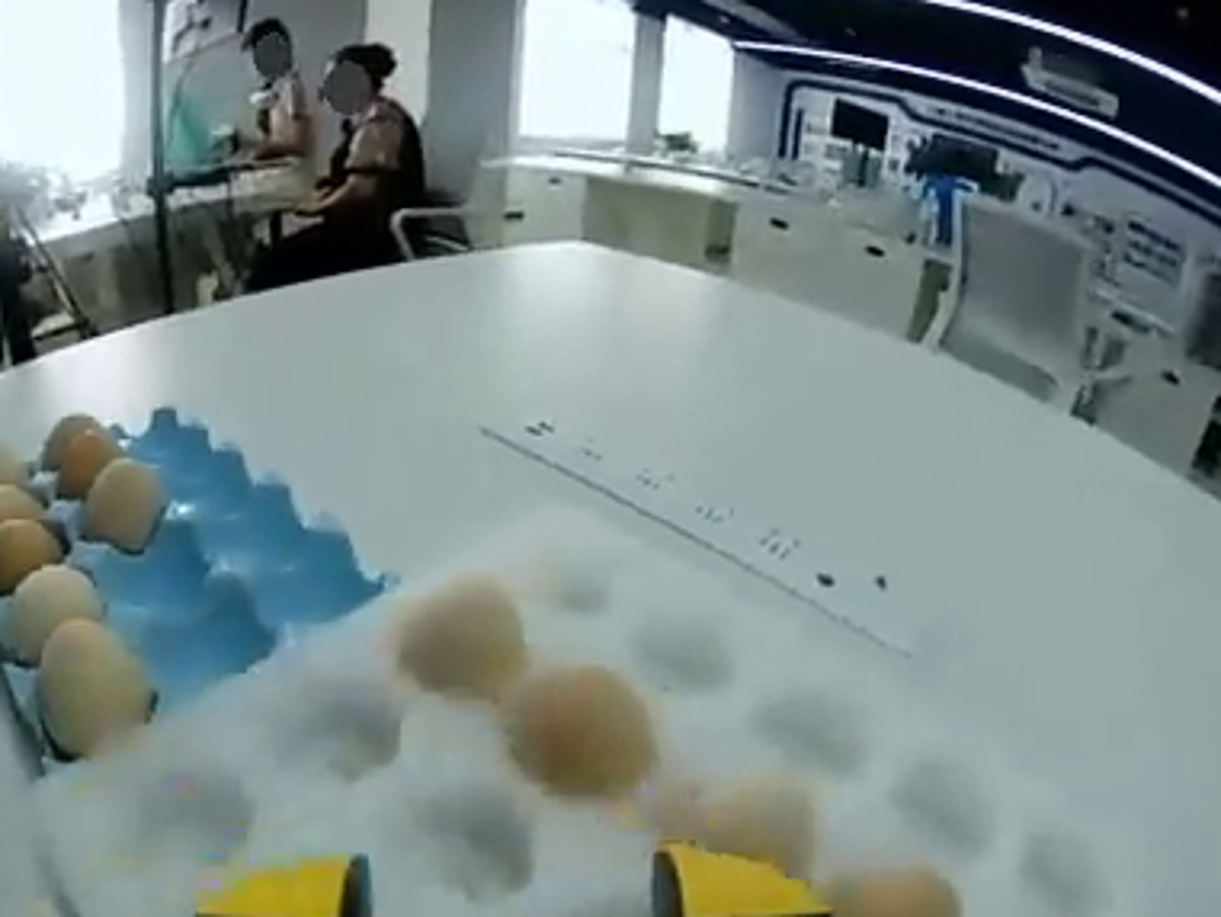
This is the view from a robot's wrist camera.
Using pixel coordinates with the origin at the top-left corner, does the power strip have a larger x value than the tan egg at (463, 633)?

yes

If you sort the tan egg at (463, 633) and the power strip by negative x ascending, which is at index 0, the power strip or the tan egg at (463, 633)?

the power strip

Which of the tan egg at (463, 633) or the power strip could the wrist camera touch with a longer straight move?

the power strip

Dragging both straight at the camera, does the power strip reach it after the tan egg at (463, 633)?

yes

